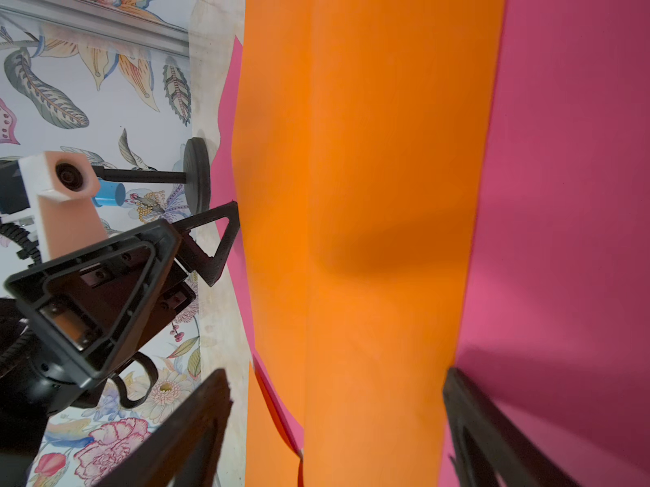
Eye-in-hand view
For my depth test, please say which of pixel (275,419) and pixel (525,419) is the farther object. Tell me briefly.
I think pixel (275,419).

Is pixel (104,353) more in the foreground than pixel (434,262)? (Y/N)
N.

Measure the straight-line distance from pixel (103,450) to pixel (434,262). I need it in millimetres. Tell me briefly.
Estimated: 768 millimeters.

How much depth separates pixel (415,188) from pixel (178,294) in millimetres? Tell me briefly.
Pixel (178,294) is 152 millimeters farther back.

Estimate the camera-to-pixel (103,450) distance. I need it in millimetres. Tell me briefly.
567 millimeters.

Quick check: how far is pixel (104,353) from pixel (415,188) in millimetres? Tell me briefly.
167 millimeters or so.

